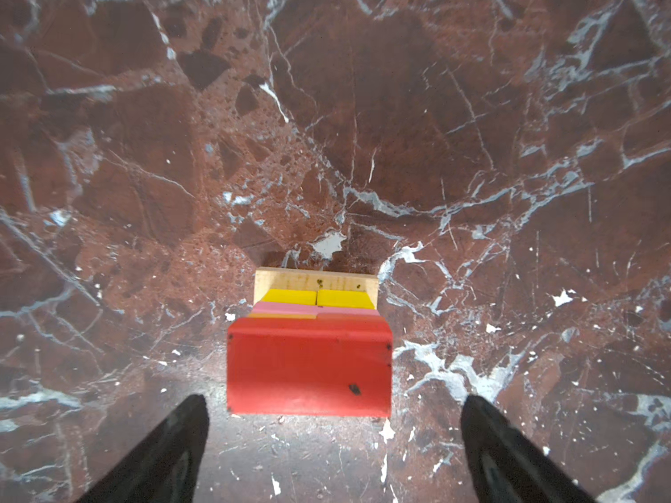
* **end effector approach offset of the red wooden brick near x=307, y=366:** 1.7 cm
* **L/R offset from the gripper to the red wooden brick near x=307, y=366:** left by 0.7 cm
